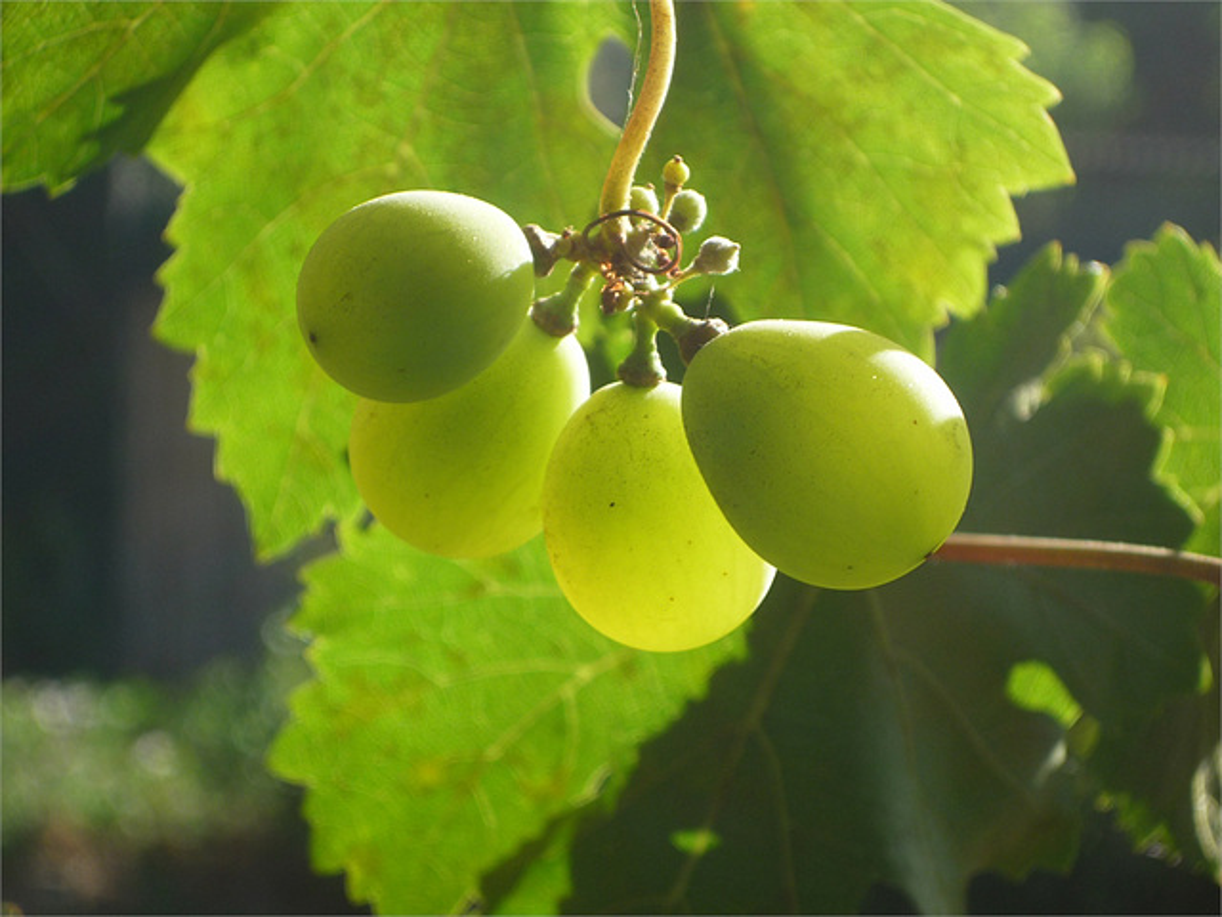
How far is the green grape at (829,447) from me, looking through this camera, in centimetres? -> 13.1
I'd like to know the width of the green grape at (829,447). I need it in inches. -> 0.7
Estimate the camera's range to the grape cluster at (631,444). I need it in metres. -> 0.144
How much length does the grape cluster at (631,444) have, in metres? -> 0.052
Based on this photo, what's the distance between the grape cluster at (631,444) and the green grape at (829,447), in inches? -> 0.8
